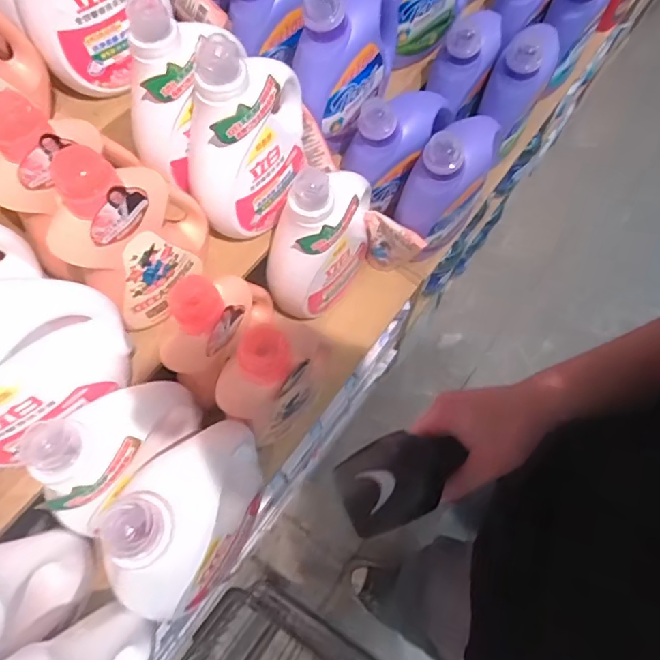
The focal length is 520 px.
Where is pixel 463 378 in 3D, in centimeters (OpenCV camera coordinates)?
(44.0, 14.7, 175.1)

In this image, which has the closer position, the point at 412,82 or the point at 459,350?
the point at 412,82

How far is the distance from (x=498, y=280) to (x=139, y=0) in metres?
1.809

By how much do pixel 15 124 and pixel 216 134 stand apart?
211mm

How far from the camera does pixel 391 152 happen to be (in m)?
0.789

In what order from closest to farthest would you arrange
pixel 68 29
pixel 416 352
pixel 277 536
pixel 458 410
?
pixel 458 410 < pixel 68 29 < pixel 277 536 < pixel 416 352

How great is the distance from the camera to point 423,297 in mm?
1294

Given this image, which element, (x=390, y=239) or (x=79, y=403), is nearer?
(x=79, y=403)

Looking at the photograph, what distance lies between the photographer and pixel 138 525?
0.479 metres

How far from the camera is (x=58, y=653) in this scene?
53.8 centimetres

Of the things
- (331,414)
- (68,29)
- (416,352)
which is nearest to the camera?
(68,29)

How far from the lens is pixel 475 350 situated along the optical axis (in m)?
1.715

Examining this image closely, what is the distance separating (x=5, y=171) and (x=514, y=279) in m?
1.906

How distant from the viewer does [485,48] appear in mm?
859

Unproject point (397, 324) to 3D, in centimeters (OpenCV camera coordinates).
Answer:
(13.2, -1.5, 102.9)

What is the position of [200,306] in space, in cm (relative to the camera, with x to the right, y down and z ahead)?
(-14.9, -3.0, 60.4)

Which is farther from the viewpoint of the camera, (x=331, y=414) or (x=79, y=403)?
(x=331, y=414)

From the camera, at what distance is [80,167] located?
0.498 meters

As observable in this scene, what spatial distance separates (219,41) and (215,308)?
0.310 metres

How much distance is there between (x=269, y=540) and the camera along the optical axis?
58.88 inches

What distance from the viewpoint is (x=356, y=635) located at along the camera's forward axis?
53.19 inches

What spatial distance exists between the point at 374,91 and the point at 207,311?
478 millimetres

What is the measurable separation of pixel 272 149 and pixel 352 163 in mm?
169
